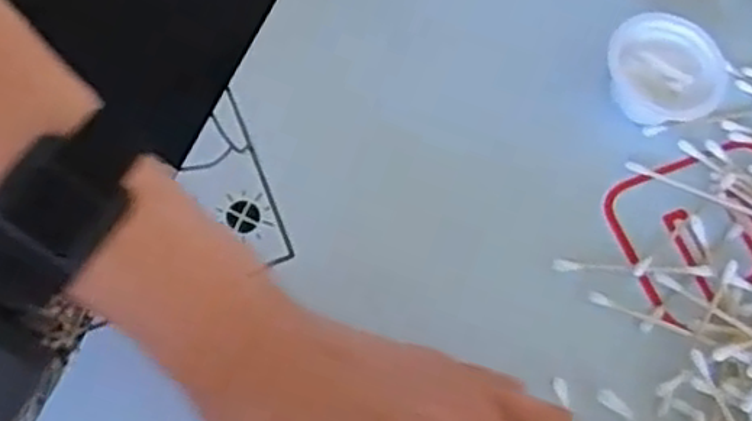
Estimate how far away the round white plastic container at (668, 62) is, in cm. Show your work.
Edges: (607, 69), (728, 70)
Physical size ≈ 5.7 cm
Apparent size = √((728 − 607)² + (70 − 69)²) = 121 px
Focal length ≈ 890 px
Depth = focal length × physical size / apparent size = 890 × 5.7 / 121 = 41.9 cm
